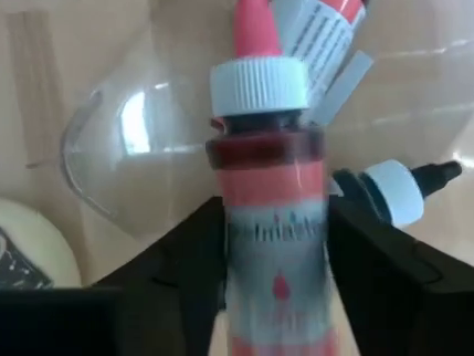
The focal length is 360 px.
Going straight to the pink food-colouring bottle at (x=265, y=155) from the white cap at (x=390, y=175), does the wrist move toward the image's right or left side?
left
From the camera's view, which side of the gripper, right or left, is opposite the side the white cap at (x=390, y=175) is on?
left
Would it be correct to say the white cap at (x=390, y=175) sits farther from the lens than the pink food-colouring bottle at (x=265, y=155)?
yes
